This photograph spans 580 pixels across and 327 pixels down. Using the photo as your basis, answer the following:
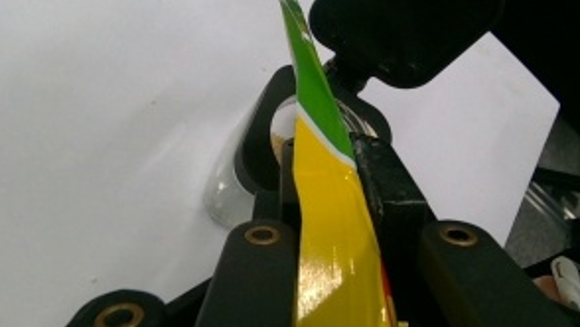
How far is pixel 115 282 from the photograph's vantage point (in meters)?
0.229

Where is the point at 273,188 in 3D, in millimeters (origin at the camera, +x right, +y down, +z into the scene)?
(-7, 11, 192)

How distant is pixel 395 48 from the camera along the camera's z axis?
21.6cm

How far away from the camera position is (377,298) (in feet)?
0.246

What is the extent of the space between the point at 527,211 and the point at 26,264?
1409 millimetres

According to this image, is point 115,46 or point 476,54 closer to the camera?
point 115,46

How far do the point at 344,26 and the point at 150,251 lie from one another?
0.529ft

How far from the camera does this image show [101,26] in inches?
10.82

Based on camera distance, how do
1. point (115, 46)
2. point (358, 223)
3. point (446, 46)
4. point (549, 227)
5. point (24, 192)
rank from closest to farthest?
point (358, 223)
point (446, 46)
point (24, 192)
point (115, 46)
point (549, 227)

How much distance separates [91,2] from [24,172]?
12.0 cm

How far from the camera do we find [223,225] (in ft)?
0.863

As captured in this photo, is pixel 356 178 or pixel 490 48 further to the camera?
pixel 490 48

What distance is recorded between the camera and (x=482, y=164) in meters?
0.372

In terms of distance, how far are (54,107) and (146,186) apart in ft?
0.228

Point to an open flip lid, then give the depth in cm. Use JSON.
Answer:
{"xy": [405, 2], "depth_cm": 19.6}

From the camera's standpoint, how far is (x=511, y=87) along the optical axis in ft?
1.389

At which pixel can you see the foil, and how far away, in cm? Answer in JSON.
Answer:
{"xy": [336, 253], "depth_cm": 8.1}

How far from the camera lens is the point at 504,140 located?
39.4 cm

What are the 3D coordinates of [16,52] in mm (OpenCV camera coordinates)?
(-160, -65, 249)
